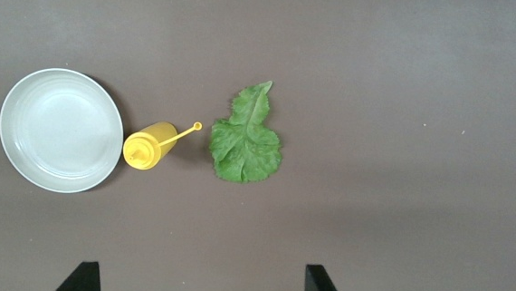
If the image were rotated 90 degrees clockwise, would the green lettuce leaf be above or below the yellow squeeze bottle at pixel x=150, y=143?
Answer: below
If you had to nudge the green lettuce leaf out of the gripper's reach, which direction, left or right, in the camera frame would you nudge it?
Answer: right
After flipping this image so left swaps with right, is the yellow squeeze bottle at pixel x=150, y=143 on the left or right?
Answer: right
